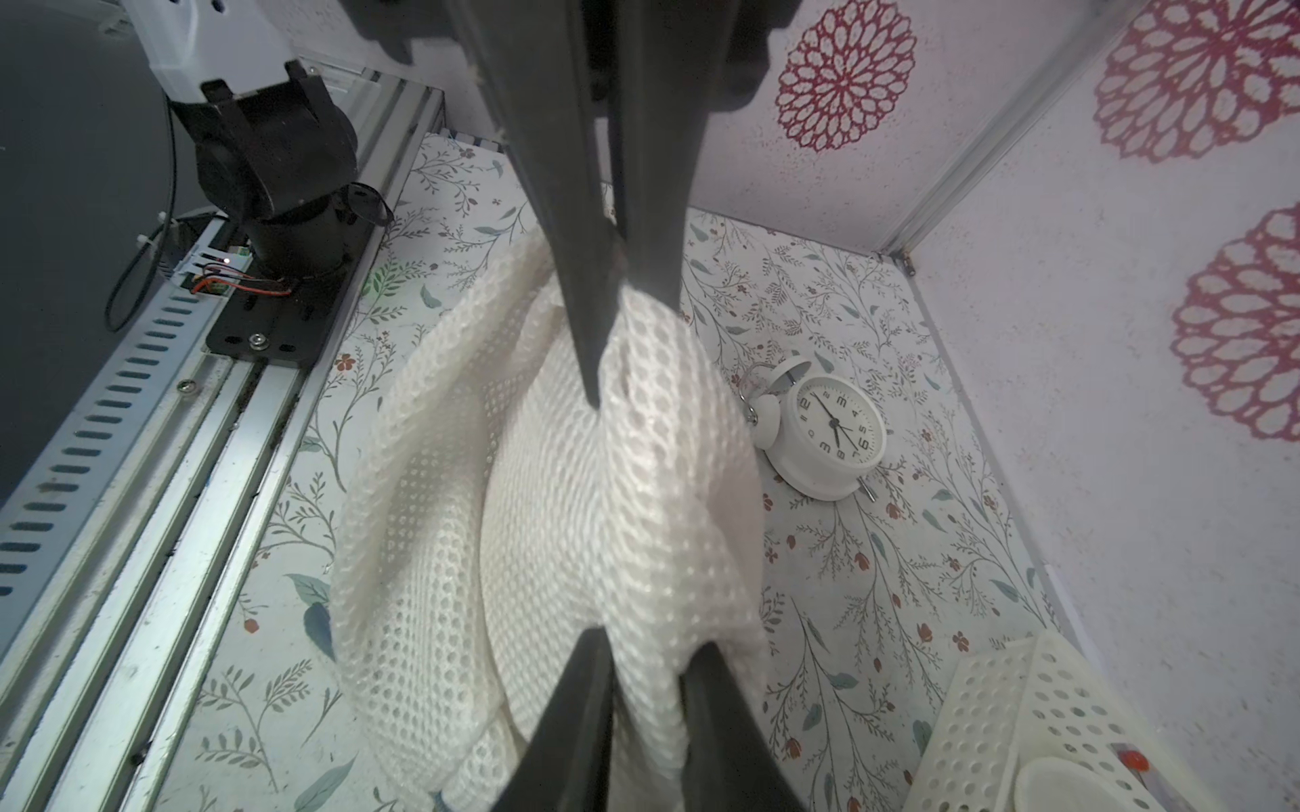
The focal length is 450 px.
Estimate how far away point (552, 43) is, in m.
0.07
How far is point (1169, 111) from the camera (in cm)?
47.6
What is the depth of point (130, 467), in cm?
29.3
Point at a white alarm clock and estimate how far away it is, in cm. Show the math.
Position in the image: (834, 427)
Opposite edges: (782, 477), (864, 393)
Size in pixels = √((864 − 782)² + (477 − 393)²) = 117 px
Physical size ≈ 12.3 cm
Depth = focal length × physical size / size in pixels = 450 × 12.3 / 117 = 47.3 cm
